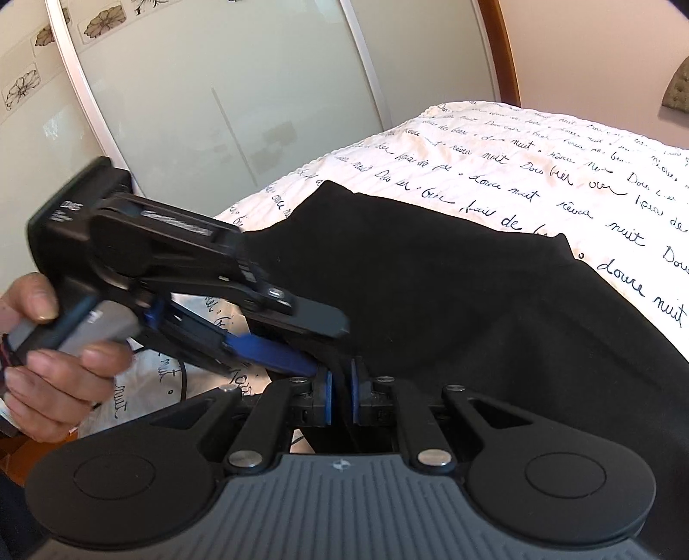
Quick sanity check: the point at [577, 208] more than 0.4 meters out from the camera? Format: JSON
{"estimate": false}

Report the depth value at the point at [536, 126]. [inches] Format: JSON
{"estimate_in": 16.6}

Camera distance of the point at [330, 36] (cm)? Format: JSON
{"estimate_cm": 70.3}

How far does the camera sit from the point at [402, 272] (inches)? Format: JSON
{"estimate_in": 9.9}

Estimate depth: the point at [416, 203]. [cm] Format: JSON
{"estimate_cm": 32.6}

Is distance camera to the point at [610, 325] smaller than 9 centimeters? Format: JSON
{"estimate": false}

